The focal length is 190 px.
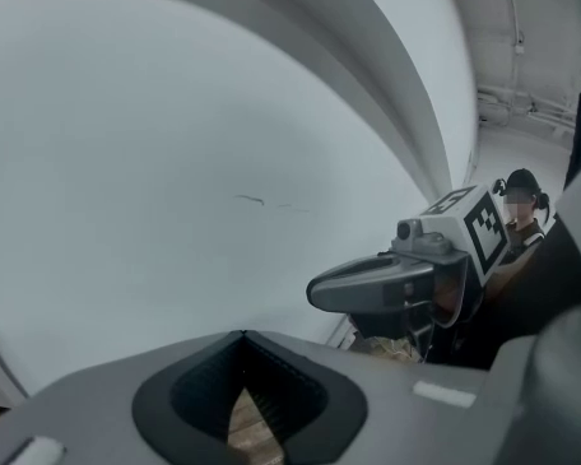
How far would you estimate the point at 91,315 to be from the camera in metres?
0.268

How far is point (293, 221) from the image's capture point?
0.578 meters

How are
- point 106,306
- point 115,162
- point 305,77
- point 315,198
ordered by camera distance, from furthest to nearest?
1. point 315,198
2. point 305,77
3. point 106,306
4. point 115,162

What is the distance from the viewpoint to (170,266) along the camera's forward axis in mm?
367

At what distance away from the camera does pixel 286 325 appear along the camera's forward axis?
801mm

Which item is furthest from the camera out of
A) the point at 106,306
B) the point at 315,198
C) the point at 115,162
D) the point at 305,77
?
the point at 315,198

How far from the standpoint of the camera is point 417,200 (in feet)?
4.693

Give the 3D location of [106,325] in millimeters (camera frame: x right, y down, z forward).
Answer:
(-430, 227, 298)

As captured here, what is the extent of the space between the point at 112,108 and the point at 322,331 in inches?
53.23

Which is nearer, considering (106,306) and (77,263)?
(77,263)

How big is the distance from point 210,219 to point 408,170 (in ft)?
3.900

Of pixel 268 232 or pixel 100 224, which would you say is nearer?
pixel 100 224

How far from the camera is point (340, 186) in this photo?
68.1cm

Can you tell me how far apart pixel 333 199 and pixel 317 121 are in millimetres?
266

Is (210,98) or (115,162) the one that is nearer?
(115,162)

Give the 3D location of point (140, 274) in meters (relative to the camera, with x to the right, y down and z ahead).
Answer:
(-0.316, 0.090, 0.326)

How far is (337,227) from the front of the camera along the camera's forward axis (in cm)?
76.0

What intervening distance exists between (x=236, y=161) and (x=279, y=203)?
17.3 centimetres

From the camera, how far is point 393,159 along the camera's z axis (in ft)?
2.987

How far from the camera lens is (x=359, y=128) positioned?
644 mm

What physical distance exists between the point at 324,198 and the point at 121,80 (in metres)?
0.595

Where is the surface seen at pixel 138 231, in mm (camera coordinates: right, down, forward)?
(-288, -5, 295)

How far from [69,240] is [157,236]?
175 millimetres
